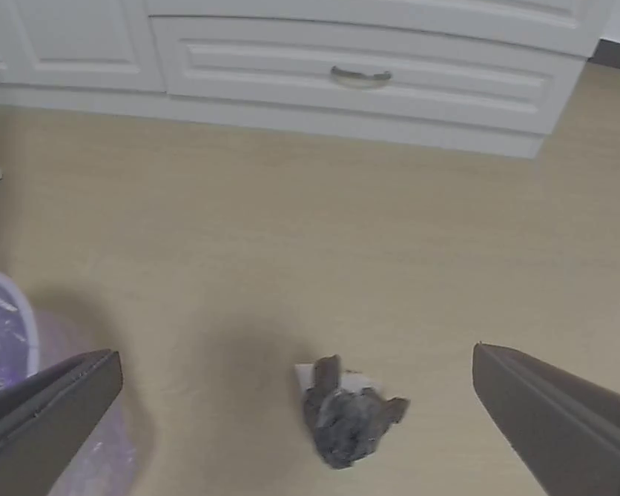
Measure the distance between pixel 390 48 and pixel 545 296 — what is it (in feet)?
1.593

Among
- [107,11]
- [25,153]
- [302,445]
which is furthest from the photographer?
[25,153]

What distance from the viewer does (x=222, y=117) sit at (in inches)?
30.73

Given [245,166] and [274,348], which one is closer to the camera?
[274,348]

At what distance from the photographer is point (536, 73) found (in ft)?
1.887

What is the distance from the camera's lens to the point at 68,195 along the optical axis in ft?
2.221

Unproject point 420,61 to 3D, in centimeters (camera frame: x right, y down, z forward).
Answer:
(19.6, -31.1, 59.6)

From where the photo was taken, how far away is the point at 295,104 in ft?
2.346

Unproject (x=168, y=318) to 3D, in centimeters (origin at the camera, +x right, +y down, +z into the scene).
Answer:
(-20.7, 11.0, 55.9)

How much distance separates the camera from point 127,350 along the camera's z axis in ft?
1.730

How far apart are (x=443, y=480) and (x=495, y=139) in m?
0.612

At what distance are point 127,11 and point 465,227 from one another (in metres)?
0.734

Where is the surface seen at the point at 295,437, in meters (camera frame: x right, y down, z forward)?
(-0.016, 0.241, 0.479)

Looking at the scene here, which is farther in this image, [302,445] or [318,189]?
[318,189]

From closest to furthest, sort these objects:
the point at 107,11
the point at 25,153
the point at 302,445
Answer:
the point at 302,445, the point at 107,11, the point at 25,153

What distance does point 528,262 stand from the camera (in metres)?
0.623

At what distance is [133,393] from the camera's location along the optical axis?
493 millimetres

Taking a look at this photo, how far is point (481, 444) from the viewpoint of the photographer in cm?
47.2

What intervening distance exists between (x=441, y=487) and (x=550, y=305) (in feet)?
1.070

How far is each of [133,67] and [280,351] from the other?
0.617 metres

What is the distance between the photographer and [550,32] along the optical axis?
50.4 cm

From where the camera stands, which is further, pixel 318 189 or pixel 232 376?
pixel 318 189

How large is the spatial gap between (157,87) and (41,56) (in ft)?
0.994
